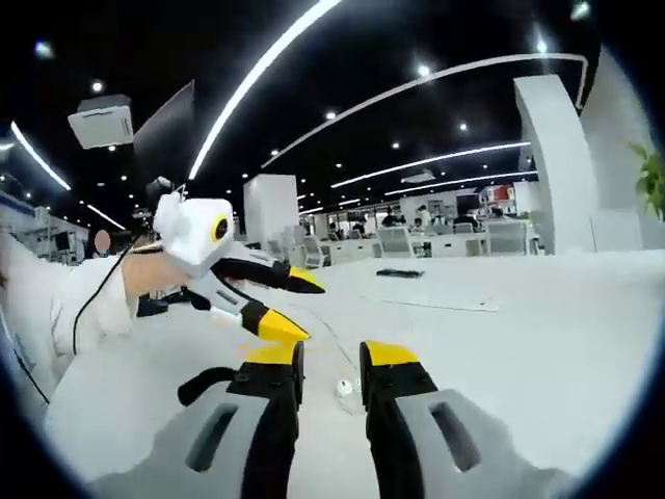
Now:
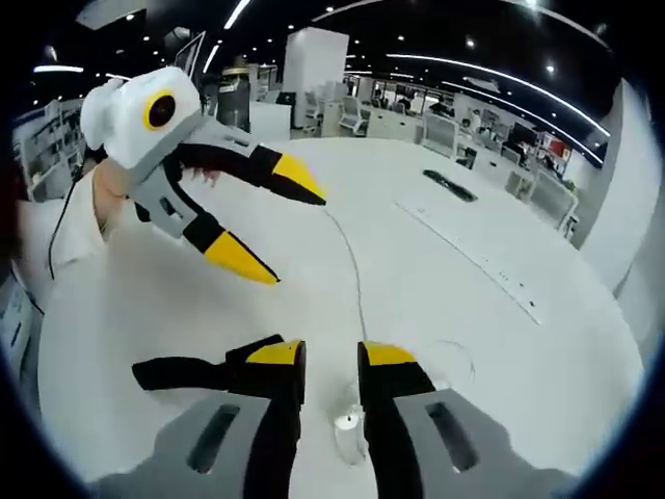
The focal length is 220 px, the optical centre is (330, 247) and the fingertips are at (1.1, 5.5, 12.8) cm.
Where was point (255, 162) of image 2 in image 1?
[276, 270]
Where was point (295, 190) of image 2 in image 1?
[305, 286]
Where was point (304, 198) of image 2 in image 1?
[311, 290]
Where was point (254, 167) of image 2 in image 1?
[275, 273]
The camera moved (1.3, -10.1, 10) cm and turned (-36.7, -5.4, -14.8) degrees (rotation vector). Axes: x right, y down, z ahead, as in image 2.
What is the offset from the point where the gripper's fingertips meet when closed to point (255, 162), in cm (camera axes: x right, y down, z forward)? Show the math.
Match in image 1: (276, 270)
Lens distortion: too large to triangulate
Estimated depth ~ 14.6 cm
Right of the camera ~ -5.5 cm
Down from the camera ~ -6.2 cm
From the fingertips = (right, down, depth) - fingertips = (-5.5, -6.2, 14.6) - (1.1, 5.5, 12.8) = (-6.6, -11.7, 1.8) cm
Between the fingers? no
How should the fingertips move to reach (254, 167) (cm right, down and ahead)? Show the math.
Match in image 1: (275, 273)
Lens distortion: too large to triangulate
Estimated depth ~ 14.6 cm
Right of the camera ~ -5.6 cm
Down from the camera ~ -5.8 cm
From the fingertips = (right, down, depth) - fingertips = (-5.6, -5.8, 14.6) - (1.1, 5.5, 12.8) = (-6.7, -11.3, 1.8) cm
Between the fingers? no
